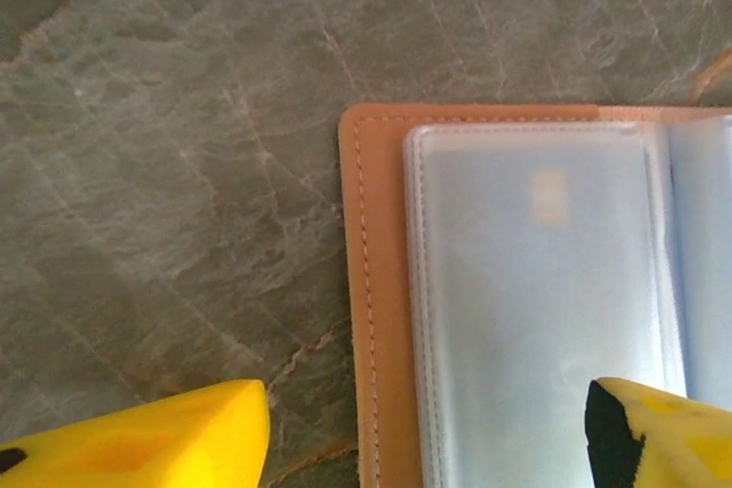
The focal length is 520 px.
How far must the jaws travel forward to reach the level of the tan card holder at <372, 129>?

30 mm

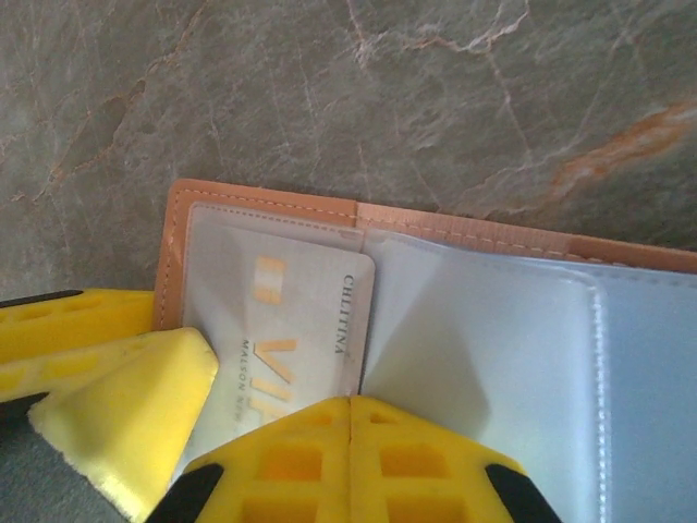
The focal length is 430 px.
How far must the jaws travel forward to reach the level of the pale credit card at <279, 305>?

18 mm

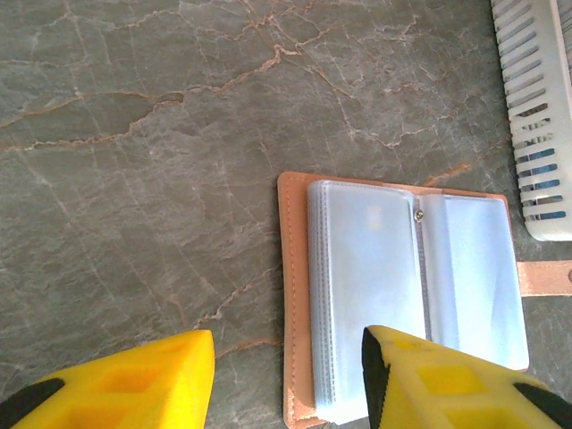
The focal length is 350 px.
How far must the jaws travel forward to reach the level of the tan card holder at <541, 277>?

122 mm

